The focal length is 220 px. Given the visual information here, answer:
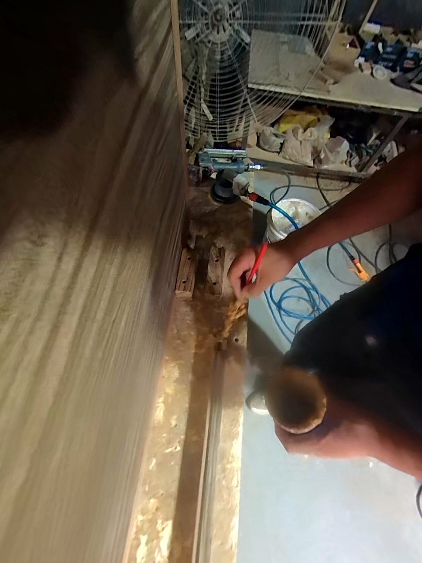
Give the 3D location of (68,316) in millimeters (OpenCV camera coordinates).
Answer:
(-97, 24, 156)

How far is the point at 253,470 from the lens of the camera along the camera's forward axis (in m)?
1.10

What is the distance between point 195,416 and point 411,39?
252.0cm

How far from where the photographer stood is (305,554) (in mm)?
911

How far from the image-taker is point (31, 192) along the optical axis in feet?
0.38

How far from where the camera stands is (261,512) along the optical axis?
3.199 ft

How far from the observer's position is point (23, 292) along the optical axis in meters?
0.12

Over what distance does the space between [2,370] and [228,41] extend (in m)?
1.09

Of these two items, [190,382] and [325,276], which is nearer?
[190,382]

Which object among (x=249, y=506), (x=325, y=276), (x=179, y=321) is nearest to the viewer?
(x=179, y=321)

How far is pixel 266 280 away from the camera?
37.6 cm

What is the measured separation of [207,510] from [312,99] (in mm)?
1841

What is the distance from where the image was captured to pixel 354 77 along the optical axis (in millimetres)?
1419

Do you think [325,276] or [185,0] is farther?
[325,276]

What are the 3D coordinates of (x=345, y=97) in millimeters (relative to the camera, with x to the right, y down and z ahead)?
(818, -1104, 1356)

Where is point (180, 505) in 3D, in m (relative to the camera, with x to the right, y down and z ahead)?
(-0.057, 0.428, 0.415)

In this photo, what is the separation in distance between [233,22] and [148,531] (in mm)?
1353

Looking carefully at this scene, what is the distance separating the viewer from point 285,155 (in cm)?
170.7

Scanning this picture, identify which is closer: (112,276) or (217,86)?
(112,276)

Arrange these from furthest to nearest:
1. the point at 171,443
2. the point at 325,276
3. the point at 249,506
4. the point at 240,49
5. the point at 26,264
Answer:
1. the point at 325,276
2. the point at 249,506
3. the point at 240,49
4. the point at 171,443
5. the point at 26,264

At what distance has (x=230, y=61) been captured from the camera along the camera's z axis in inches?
32.87

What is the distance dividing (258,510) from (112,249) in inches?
53.53

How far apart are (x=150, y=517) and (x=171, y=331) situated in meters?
0.35
